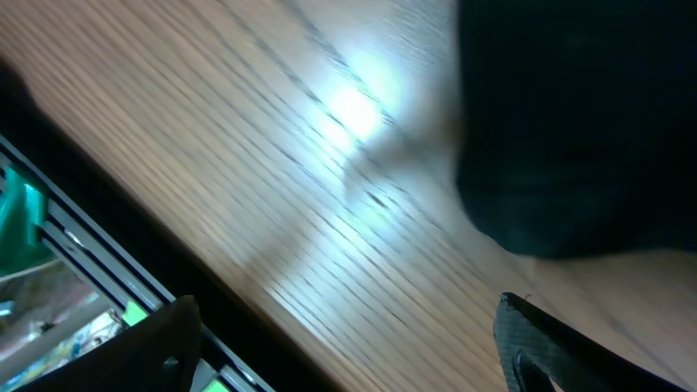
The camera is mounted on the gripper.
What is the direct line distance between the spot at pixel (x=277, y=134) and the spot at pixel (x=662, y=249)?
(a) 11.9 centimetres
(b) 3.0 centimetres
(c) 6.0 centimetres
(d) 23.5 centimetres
a
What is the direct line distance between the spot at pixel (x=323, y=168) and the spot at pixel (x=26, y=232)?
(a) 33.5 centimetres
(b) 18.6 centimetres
b
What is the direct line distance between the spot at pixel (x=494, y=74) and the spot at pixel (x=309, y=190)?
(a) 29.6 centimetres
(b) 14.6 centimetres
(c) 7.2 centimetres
c
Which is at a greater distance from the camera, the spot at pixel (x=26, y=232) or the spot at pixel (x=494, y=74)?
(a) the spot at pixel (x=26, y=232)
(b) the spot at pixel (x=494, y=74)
a
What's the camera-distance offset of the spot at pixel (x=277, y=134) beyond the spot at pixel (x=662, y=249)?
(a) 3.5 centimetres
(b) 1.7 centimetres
a
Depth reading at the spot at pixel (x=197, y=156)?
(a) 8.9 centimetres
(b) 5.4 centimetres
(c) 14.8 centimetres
c
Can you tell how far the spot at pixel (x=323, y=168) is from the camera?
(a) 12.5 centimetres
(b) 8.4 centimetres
a
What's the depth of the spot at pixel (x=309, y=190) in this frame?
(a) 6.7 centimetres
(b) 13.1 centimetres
b
